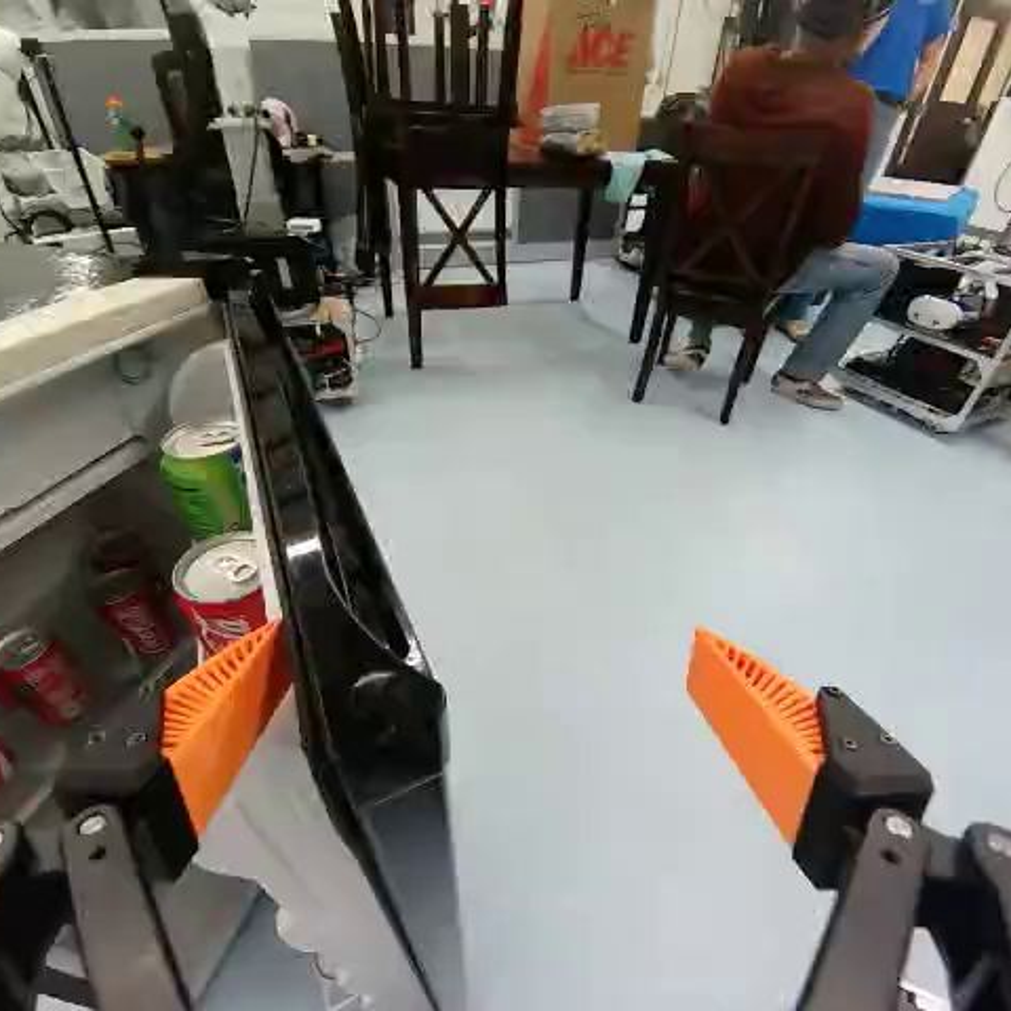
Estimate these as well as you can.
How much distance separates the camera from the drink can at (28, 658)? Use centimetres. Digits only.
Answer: 48.1
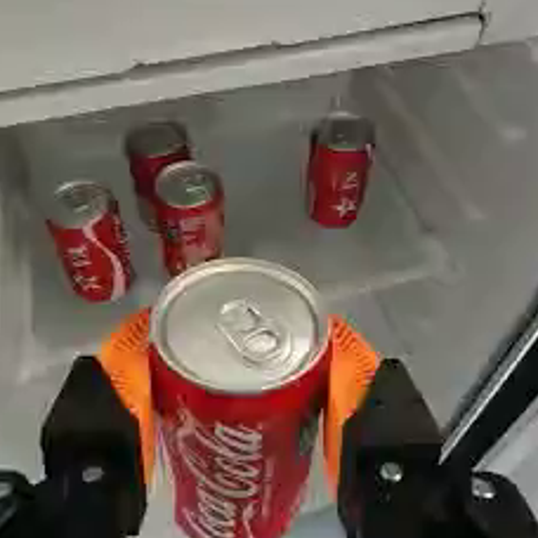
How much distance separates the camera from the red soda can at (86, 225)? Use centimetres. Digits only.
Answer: 43.1
